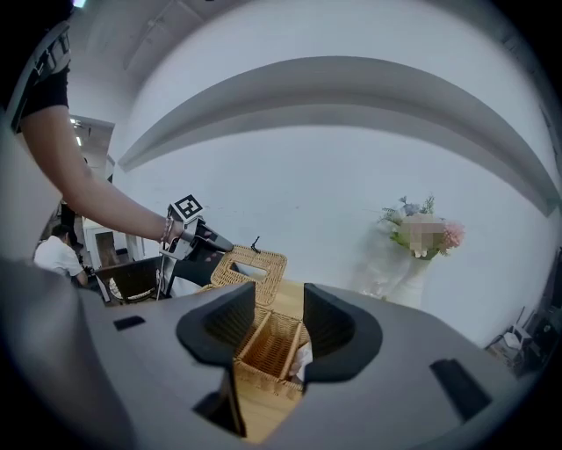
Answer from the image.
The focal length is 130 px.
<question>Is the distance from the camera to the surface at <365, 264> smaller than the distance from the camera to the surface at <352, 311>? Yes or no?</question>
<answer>No.</answer>
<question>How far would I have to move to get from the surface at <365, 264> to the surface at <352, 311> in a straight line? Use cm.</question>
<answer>41.9 cm.</answer>
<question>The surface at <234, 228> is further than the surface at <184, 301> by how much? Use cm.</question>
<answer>48.4 cm.</answer>
